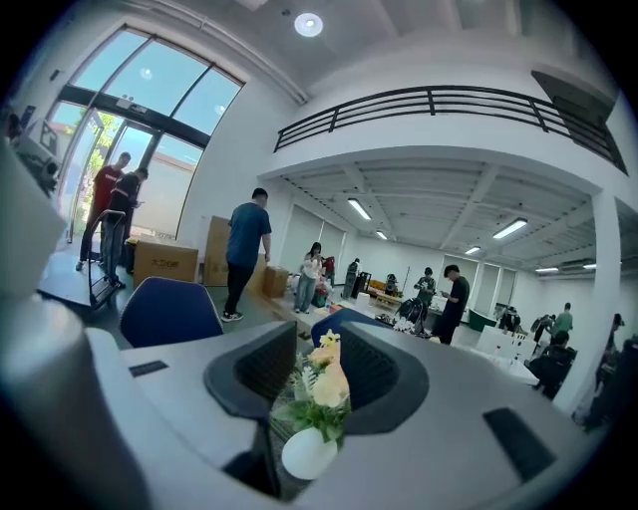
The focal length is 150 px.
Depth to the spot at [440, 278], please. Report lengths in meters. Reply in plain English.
The camera sees the spot at [440, 278] at a depth of 4.58 m.
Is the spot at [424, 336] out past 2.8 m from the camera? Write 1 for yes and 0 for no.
0
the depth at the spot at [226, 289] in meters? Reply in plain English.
Looking through the camera, the spot at [226, 289] is about 2.64 m away.
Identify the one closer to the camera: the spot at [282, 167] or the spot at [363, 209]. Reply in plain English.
Of the spot at [282, 167] and the spot at [363, 209], the camera is closer to the spot at [282, 167].
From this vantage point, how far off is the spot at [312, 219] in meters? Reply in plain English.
The image puts the spot at [312, 219] at a depth of 4.83 m.
